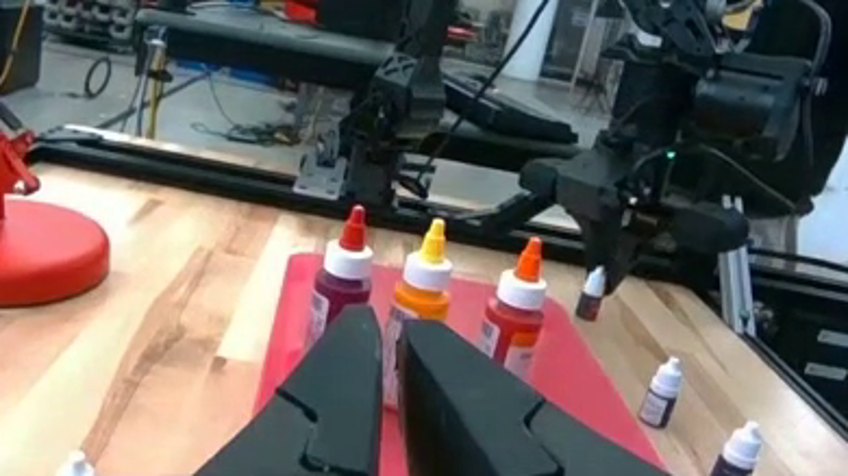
the depth at the red tray at (570, 381)? I need it in centimetres. No need to be exact.
48
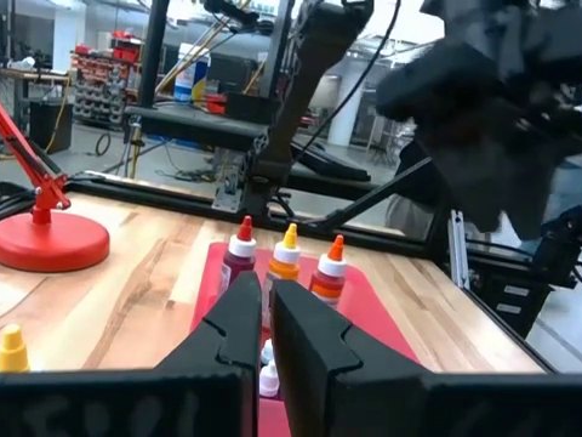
the depth at the bottle at (239, 254)? I need it in centimetres. No need to be exact.
43
